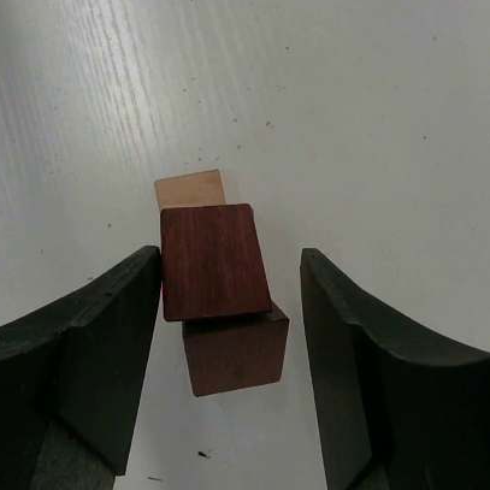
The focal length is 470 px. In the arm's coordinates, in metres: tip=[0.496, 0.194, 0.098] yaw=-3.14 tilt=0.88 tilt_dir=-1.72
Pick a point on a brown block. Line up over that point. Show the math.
Brown block: at (237, 355)
Spot straight below the gripper: (229, 258)
Error right in the picture ≈ 0.002 m
Error up in the picture ≈ -0.029 m
Picture right, in the arm's axes = (cos(yaw), sin(yaw)) = (cos(-3.14), sin(-3.14)) = (-1.000, -0.002)
Picture up, in the arm's axes = (-sin(yaw), cos(yaw)) = (0.002, -1.000)
Move = error right · picture right + error up · picture up = 0.002 · (-1.000, -0.002) + (-0.029) · (0.002, -1.000) = (-0.002, 0.029) m
Goal = tip + move = (0.496, 0.194) + (-0.002, 0.029) = (0.494, 0.223) m
Length of the move = √((-0.002)² + 0.029²) = 0.029 m
Lined up already (within 0.02 m)? 0.029 ≥ 0.02, so no
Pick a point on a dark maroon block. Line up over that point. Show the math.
Dark maroon block: at (211, 261)
Spot straight below the gripper: (229, 258)
Error right in the picture ≈ -0.006 m
Error up in the picture ≈ 0.000 m
Picture right, in the arm's axes = (cos(yaw), sin(yaw)) = (cos(-3.14), sin(-3.14)) = (-1.000, -0.002)
Picture up, in the arm's axes = (-sin(yaw), cos(yaw)) = (0.002, -1.000)
Move = error right · picture right + error up · picture up = -0.006 · (-1.000, -0.002) + 0.000 · (0.002, -1.000) = (0.006, 0.000) m
Goal = tip + move = (0.496, 0.194) + (0.006, 0.000) = (0.502, 0.194) m
Length of the move = √(0.006² + 0.000²) = 0.006 m
Lined up already (within 0.02 m)? 0.006 < 0.02, so yes
